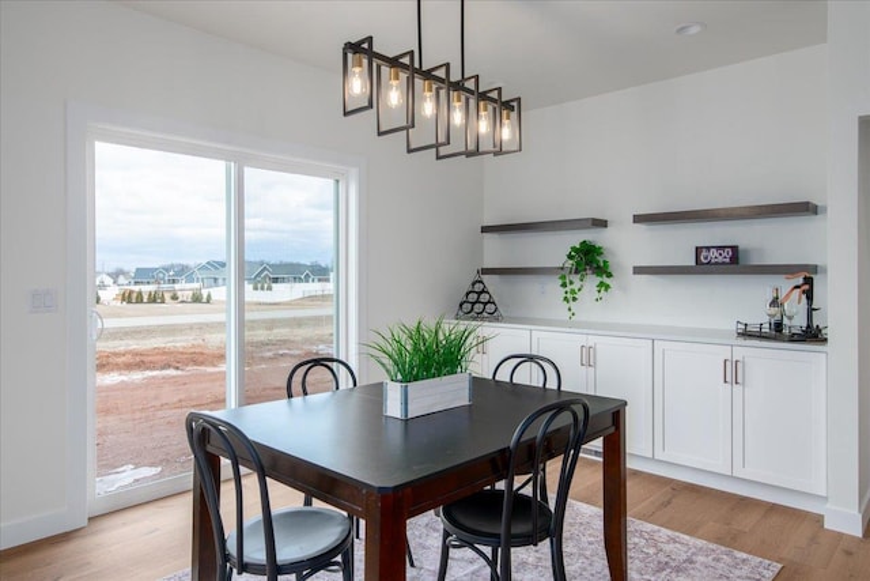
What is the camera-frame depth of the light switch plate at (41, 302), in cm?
285.9
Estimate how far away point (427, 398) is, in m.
2.217
